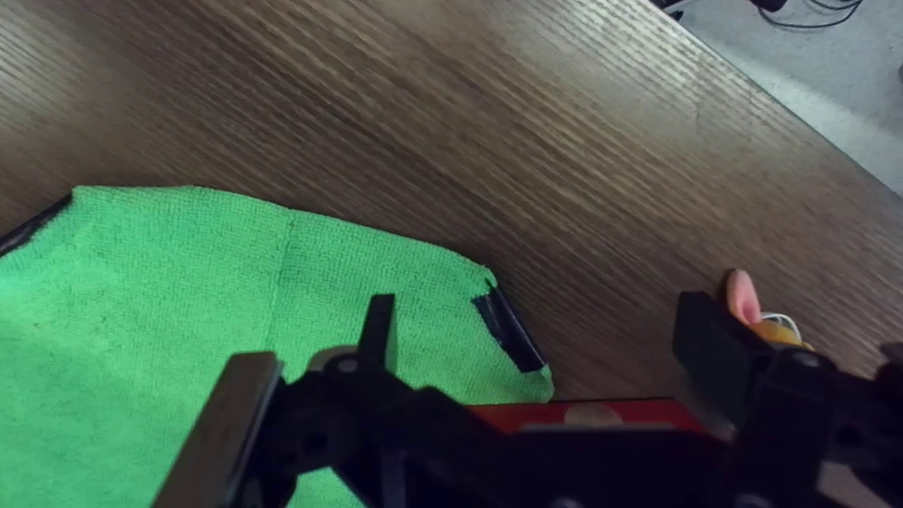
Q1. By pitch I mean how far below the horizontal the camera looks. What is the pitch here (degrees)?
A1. roughly 74 degrees

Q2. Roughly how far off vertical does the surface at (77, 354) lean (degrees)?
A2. roughly 88 degrees

